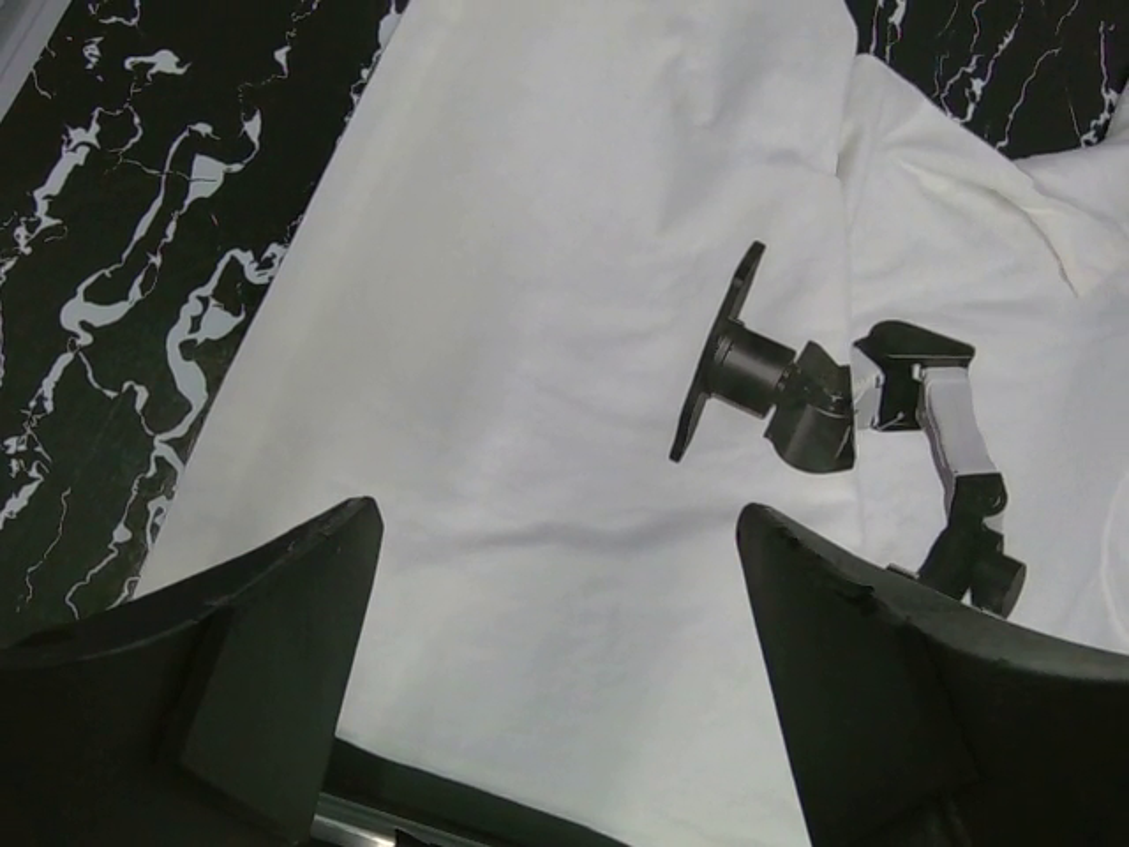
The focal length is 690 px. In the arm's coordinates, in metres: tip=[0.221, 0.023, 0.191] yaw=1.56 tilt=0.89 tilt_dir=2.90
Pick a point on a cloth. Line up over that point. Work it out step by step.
Cloth: pixel (471, 348)
Spot straight below the gripper: (458, 465)
Offset right in the picture: about 0.005 m
Offset up in the picture: about 0.055 m
Picture right, in the arm's axes = (cos(yaw), sin(yaw)) = (cos(1.56), sin(1.56)) = (0.011, 1.000)
Picture up, in the arm's axes = (-sin(yaw), cos(yaw)) = (-1.000, 0.011)
Move = offset right * picture right + offset up * picture up = 0.005 * (0.011, 1.000) + 0.055 * (-1.000, 0.011) = (-0.055, 0.006) m
Target = tip + move = (0.221, 0.023) + (-0.055, 0.006) = (0.166, 0.029) m
Length of the move = sqrt((-0.055)^2 + 0.006^2) = 0.055 m
Lined up to begin with (within 0.02 m)? 0.055 >= 0.02, so no
